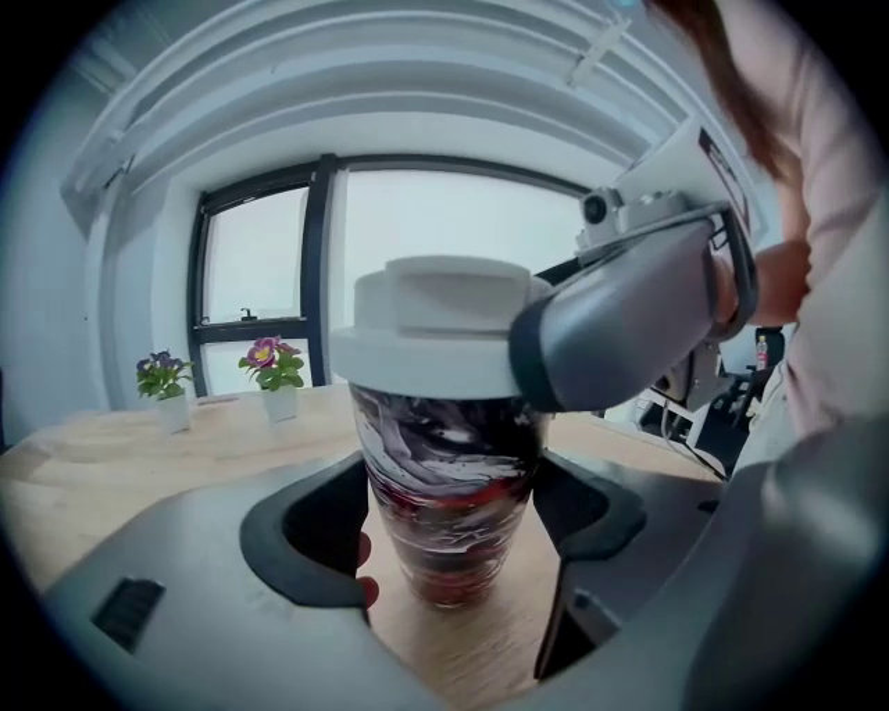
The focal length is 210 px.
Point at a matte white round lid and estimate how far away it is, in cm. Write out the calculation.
Position in the image: (434, 320)
Edge pixels: (430, 396), (447, 257)
Size in the image = √((447 − 430)² + (396 − 257)²) = 140 px
Real size ≈ 3.8 cm
Depth = focal length × real size / size in the image = 210 × 3.8 / 140 = 5.7 cm
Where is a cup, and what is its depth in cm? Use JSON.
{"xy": [452, 467], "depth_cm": 6.5}
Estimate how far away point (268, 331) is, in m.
0.887
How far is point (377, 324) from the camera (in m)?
0.062
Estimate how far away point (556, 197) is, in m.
0.997
